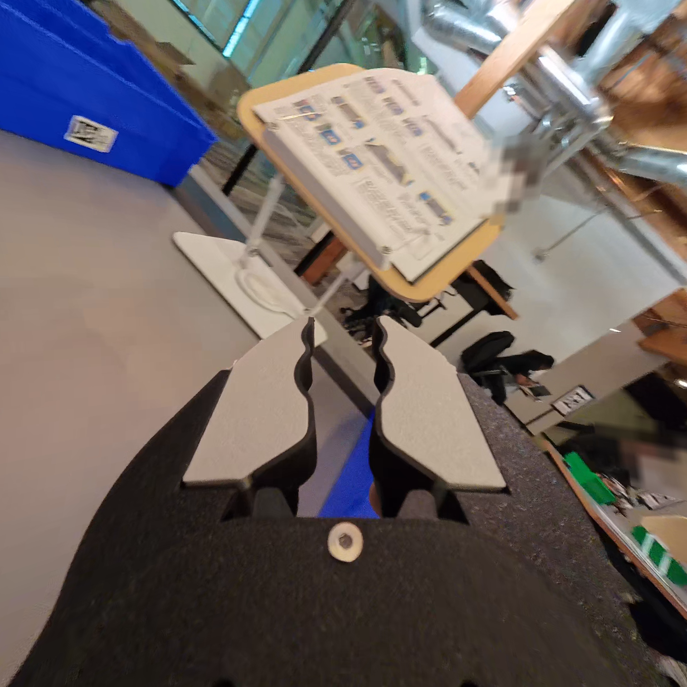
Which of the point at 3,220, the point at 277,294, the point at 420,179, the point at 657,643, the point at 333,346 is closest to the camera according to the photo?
the point at 3,220

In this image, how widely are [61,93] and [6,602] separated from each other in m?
0.40

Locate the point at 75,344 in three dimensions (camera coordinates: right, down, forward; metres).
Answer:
(-0.183, 0.000, 0.197)

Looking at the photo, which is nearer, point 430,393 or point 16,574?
point 430,393

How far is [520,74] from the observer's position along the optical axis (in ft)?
7.88

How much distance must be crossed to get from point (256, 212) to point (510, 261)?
3398mm

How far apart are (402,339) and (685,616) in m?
2.67

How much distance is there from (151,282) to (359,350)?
0.37 meters

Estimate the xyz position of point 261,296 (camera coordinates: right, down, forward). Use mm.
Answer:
(-117, -67, 407)

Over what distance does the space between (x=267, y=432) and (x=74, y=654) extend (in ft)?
0.14

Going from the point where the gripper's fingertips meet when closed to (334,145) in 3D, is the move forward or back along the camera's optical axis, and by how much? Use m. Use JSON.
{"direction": "forward", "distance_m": 0.221}

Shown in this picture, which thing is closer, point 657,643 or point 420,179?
point 420,179

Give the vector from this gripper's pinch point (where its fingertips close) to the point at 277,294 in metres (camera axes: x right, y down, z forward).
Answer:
(-0.103, -0.065, 0.304)

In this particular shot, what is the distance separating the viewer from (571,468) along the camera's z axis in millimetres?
1994

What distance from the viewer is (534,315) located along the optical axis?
13.383 feet

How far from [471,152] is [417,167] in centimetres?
13.3

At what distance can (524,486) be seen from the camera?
62mm

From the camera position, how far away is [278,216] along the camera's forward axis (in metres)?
3.74

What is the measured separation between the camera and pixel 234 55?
15.896 ft

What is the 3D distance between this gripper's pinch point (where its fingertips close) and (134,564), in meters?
0.11

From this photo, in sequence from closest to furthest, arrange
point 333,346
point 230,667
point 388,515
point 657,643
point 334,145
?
point 230,667
point 388,515
point 334,145
point 333,346
point 657,643

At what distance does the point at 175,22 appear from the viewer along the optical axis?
380.5 centimetres

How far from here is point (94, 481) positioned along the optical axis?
0.16 meters

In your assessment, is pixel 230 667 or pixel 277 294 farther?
pixel 277 294

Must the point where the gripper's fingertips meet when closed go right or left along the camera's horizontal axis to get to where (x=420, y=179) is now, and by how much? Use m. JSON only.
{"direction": "right", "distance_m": 0.105}

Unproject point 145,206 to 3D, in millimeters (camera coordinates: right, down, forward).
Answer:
(-254, -175, 368)

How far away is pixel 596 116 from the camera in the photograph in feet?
7.22
